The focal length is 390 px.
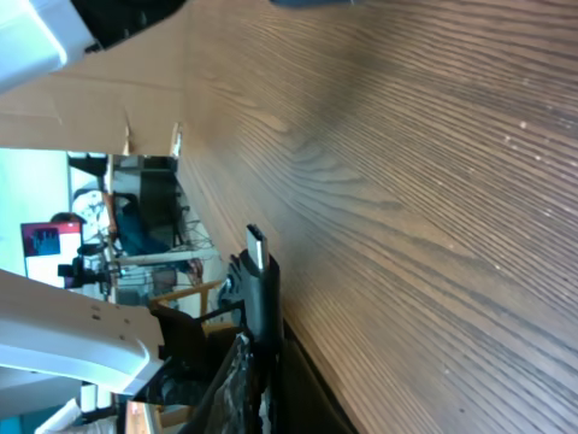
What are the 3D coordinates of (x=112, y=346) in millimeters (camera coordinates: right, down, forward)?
(-147, 108, 320)

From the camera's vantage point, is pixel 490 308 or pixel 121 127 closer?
pixel 490 308

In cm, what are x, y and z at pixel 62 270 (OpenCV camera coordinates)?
(-152.0, 35.9, 255.6)

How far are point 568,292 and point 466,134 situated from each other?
0.10 meters

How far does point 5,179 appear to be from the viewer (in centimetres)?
333.8

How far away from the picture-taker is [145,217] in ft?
11.11

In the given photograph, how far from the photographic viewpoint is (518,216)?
21.9 centimetres

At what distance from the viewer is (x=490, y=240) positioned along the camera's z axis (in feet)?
0.77

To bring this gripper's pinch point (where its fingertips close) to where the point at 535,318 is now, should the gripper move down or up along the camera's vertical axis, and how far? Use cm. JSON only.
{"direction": "down", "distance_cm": 2.0}

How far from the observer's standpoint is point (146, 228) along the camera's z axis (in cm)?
338.4

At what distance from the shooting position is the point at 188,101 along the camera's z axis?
0.78m

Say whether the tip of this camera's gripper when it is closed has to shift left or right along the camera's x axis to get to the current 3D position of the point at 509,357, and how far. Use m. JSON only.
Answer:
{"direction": "right", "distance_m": 0.129}

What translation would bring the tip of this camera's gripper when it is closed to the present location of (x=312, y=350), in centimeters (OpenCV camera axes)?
(2.8, 10.5, 31.5)

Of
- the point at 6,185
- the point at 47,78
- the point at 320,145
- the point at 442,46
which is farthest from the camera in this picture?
the point at 6,185

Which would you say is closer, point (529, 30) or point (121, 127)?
point (529, 30)

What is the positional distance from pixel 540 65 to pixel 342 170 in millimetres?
174

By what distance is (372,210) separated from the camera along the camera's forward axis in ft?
1.06

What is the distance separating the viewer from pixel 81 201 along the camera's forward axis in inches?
132.78

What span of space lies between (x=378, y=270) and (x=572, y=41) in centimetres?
19.1

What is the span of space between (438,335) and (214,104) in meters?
0.51

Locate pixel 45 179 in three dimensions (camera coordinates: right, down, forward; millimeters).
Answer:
(-2225, -346, 3469)

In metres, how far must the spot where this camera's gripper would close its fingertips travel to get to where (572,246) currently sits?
0.18

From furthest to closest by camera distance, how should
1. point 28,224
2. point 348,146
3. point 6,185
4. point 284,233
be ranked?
point 6,185 → point 28,224 → point 284,233 → point 348,146

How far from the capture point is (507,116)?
0.22 meters

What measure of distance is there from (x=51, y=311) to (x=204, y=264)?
313.3cm

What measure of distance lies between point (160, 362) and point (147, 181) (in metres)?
3.30

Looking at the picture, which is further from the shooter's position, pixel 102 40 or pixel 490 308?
pixel 490 308
